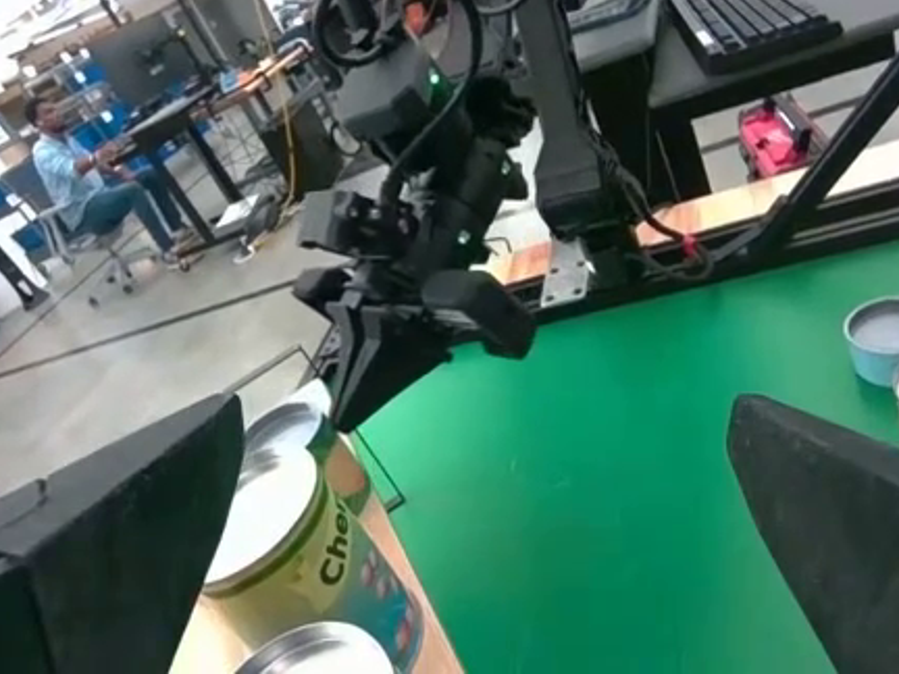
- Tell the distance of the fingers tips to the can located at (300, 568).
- About 16.4 cm from the can located at (300, 568).
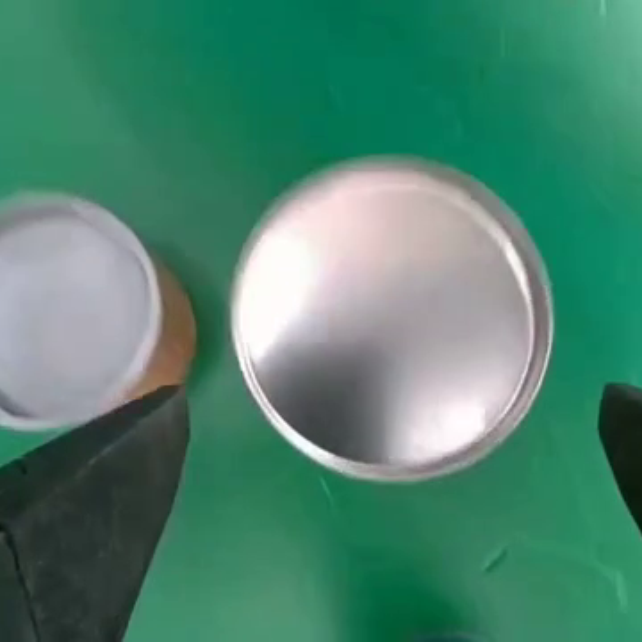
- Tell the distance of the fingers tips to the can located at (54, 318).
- About 11.4 cm from the can located at (54, 318).
